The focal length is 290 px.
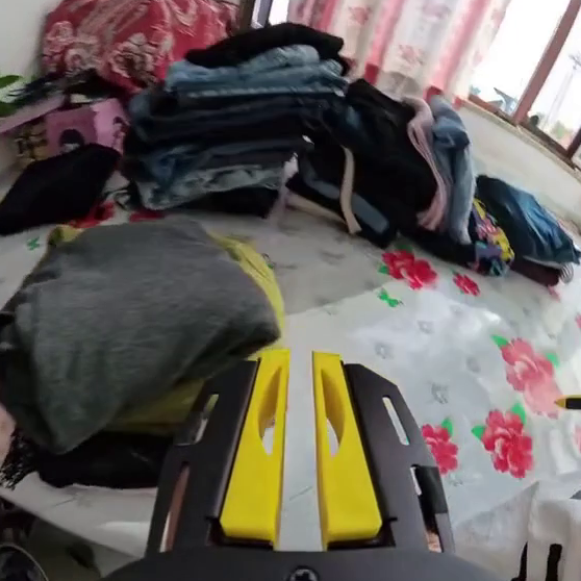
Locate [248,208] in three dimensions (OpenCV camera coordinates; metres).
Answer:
(-0.095, -0.187, 0.659)

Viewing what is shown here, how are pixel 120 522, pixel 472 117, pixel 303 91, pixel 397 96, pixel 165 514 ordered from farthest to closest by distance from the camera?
pixel 472 117 → pixel 397 96 → pixel 303 91 → pixel 120 522 → pixel 165 514

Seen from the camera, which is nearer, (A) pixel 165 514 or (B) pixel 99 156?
(A) pixel 165 514

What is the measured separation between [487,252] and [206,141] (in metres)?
0.73

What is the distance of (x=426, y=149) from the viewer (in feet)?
1.73

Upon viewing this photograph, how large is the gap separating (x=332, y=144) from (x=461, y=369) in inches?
20.97

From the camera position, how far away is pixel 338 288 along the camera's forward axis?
0.57m

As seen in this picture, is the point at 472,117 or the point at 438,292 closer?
the point at 438,292

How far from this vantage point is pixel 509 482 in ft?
1.07

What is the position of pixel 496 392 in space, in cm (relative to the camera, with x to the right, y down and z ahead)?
(40.1, 18.0, 45.7)

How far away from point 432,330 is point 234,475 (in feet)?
1.85

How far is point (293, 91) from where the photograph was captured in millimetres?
494

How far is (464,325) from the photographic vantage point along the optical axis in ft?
1.88

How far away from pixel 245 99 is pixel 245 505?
578 millimetres

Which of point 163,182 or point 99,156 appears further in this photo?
point 99,156

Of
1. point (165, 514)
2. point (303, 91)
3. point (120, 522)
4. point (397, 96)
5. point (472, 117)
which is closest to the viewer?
point (165, 514)

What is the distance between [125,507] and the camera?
25.3cm

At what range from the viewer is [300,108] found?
525 mm

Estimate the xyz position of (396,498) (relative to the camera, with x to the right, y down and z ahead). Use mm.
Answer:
(26, 50, 56)

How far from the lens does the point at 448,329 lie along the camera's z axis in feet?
1.81

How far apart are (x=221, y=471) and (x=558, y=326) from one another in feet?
3.42

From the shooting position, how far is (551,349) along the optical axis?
0.58 m

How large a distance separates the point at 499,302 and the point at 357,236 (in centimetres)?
42.0
